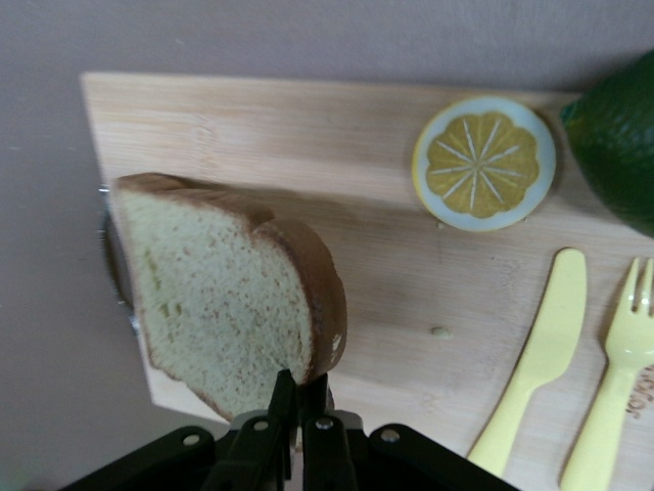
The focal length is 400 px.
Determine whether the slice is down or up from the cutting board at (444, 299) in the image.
up
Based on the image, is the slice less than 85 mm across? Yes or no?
yes
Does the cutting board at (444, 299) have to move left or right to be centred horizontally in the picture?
left
